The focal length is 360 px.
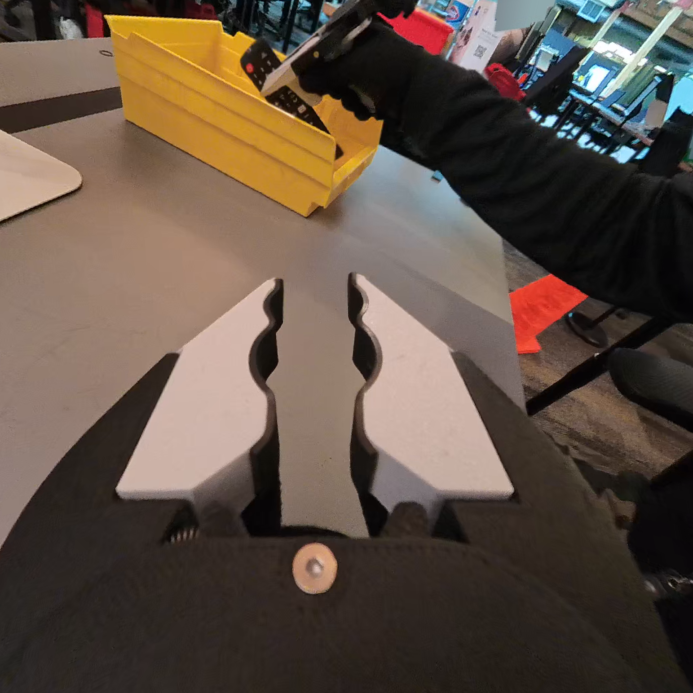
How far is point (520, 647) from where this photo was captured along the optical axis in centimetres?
4.7

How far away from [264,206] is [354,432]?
39.1cm

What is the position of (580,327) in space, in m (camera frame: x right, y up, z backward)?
(1.282, 0.128, -2.131)

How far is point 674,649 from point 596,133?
5848mm

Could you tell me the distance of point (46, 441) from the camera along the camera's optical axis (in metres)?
0.187

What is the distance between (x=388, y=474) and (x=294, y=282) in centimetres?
29.5

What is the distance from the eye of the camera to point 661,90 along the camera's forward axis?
3350 millimetres

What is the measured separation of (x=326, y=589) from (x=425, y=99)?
448 millimetres

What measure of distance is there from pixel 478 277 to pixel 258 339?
0.459m

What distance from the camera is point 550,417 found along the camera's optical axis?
61.14 inches

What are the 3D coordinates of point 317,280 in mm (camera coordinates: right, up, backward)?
(-31, 70, -363)

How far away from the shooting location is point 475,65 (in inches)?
57.66

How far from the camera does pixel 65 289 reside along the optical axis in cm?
24.3

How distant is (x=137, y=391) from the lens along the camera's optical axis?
7.9 centimetres

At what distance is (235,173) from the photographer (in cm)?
41.3

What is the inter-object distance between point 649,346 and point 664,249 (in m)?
2.626

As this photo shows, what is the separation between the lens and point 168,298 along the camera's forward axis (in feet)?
0.902

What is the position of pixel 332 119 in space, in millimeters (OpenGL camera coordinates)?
(-23, 343, -514)
